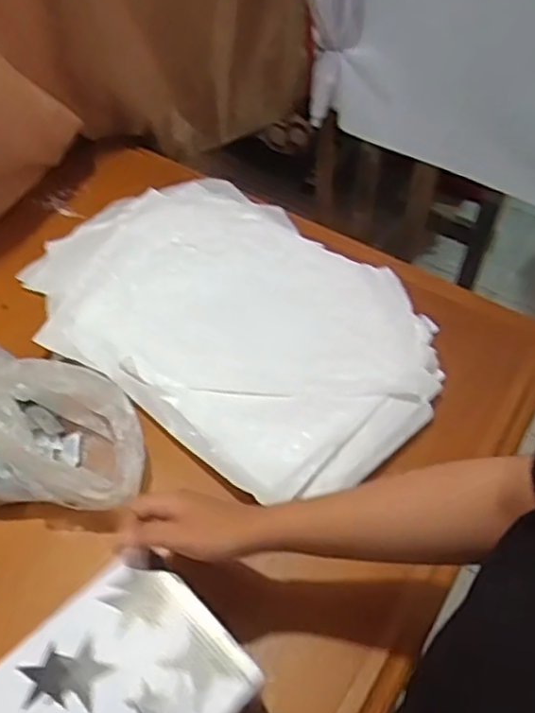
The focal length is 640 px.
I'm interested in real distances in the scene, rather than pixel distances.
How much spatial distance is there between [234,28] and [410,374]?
2.375 feet

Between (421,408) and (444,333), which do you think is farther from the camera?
(444,333)

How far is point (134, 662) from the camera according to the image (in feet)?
1.58

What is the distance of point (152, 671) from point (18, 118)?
0.67 meters

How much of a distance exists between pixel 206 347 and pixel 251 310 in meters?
0.08

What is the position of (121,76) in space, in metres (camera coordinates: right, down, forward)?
(-0.229, -0.439, 0.987)

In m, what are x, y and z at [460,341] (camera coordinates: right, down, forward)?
(0.239, -0.018, 0.796)

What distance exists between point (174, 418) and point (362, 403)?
0.21m

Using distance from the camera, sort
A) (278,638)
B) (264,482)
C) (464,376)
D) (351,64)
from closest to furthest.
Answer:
(278,638) < (264,482) < (464,376) < (351,64)

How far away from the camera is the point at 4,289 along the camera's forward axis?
2.761 feet

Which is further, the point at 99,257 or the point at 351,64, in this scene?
the point at 351,64

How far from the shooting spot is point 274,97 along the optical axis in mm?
1285

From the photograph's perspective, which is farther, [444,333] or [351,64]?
[351,64]

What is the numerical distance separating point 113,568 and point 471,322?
1.720 feet

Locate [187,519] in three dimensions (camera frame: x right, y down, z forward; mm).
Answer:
(-64, 131, 515)

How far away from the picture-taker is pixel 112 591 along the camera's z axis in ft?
1.68

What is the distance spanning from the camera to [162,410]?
2.328 feet

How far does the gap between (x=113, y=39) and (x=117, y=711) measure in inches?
35.14

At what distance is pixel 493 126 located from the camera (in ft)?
3.92

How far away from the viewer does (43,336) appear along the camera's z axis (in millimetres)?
760

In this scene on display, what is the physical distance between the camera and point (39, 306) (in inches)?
32.18

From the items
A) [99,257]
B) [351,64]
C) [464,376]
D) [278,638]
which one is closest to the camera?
[278,638]

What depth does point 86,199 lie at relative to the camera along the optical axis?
0.98m
